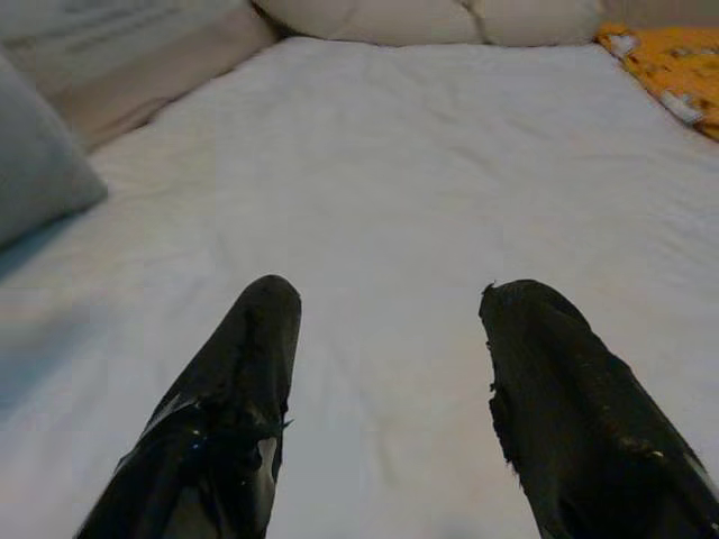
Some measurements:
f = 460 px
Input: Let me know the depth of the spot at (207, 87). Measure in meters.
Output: 0.780 meters
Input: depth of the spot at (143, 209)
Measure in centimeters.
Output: 46.8 centimeters
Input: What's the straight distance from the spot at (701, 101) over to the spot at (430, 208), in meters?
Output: 0.473 meters
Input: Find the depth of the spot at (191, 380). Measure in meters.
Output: 0.066 meters
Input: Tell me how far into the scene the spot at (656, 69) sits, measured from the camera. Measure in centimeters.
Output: 75.1 centimeters
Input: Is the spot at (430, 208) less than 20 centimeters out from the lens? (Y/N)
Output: N
